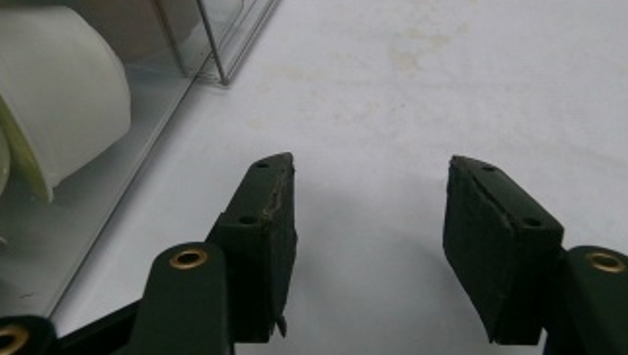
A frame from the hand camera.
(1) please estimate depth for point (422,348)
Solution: 4.0 inches.
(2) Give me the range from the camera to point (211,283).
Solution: 2.5 inches.
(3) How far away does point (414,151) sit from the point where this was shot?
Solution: 5.3 inches.
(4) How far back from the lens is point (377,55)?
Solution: 6.2 inches.
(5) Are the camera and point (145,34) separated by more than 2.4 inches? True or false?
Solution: True.
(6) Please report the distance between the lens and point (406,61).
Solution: 6.1 inches.
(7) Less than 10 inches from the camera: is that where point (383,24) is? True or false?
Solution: True.
